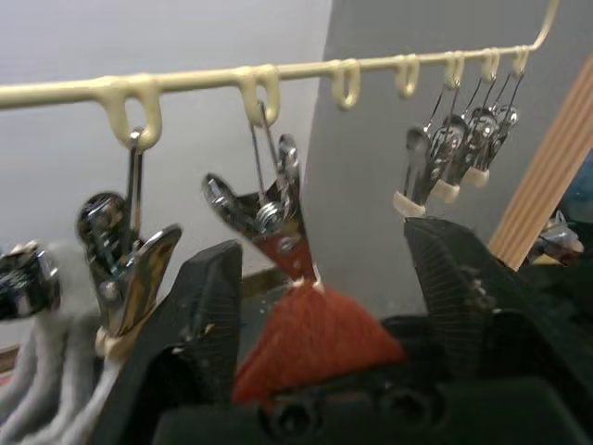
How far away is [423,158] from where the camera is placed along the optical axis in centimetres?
18.5

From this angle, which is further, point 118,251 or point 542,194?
point 542,194

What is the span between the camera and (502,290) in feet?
0.225

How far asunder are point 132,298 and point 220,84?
0.069 meters

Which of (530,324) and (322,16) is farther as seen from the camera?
(322,16)

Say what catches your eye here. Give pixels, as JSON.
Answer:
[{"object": "rust-red sock", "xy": [311, 337]}, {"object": "grey sock", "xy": [38, 371]}, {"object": "metal clip", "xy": [268, 212]}]

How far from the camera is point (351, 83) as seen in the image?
0.419 feet

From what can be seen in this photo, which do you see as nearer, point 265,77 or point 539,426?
point 539,426

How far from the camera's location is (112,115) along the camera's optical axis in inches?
3.72

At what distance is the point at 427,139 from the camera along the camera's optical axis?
0.595 ft

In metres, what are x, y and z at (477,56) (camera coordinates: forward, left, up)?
(0.180, -0.088, 0.084)

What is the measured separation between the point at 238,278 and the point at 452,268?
0.185ft

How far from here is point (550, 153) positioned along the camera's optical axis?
18.16 inches

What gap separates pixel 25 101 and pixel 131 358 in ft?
0.199

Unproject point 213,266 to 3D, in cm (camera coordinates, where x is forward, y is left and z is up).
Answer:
(8.9, 2.1, -1.0)

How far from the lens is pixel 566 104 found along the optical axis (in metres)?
0.438

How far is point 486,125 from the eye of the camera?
20.5cm

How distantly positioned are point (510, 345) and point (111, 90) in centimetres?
10.5
